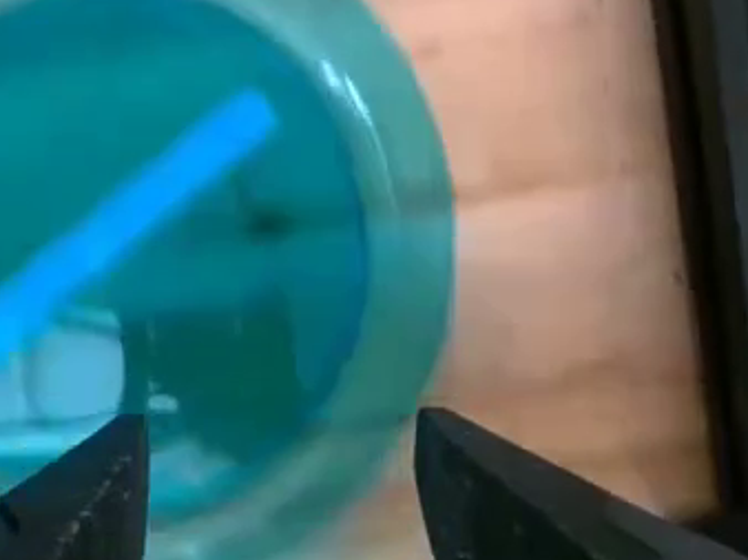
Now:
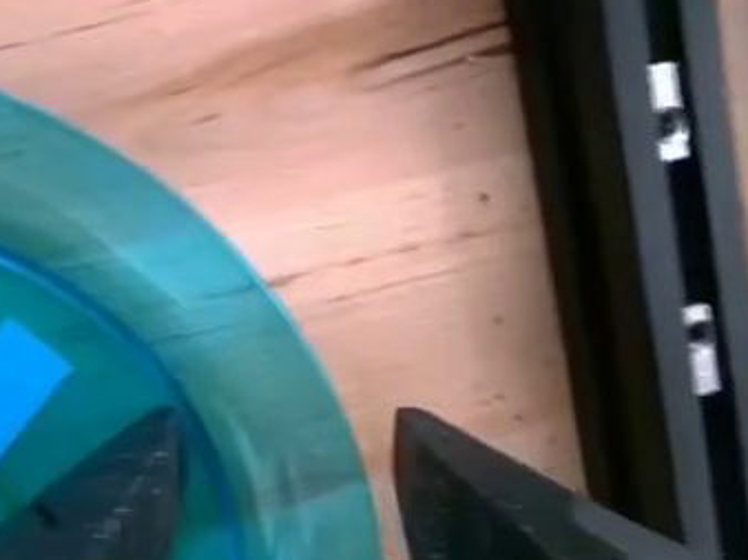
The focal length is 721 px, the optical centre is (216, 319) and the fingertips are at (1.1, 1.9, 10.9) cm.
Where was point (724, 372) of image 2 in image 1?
out of view
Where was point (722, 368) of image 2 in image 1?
out of view
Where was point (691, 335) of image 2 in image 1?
out of view
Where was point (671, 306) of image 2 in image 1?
[736, 57]
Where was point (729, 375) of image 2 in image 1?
out of view
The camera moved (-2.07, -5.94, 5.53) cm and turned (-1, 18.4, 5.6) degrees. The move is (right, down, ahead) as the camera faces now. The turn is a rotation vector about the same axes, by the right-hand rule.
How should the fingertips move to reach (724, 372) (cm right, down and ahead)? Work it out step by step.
Same point in image 1: out of view, so can't triangulate
Estimated depth ≈ 11.1 cm
Right of the camera = (x − centre x) × depth ÷ focal length = (724 − 216) × 11.1 ÷ 721 = 7.8 cm
Down from the camera = (y − centre y) × depth ÷ focal length = (372 − 319) × 11.1 ÷ 721 = 0.8 cm
From the fingertips = (right, down, depth) − fingertips = (7.8, 0.8, 11.1) − (1.1, 1.9, 10.9) = (6.7, -1.1, 0.2) cm
Between the fingers? no
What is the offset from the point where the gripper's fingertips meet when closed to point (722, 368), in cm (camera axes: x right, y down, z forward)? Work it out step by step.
Same point in image 1: out of view, so can't triangulate
Estimated depth ≈ 11.1 cm
Right of the camera = (x − centre x) × depth ÷ focal length = (722 − 216) × 11.1 ÷ 721 = 7.8 cm
Down from the camera = (y − centre y) × depth ÷ focal length = (368 − 319) × 11.1 ÷ 721 = 0.8 cm
From the fingertips = (right, down, depth) − fingertips = (7.8, 0.8, 11.1) − (1.1, 1.9, 10.9) = (6.7, -1.1, 0.2) cm
Between the fingers? no
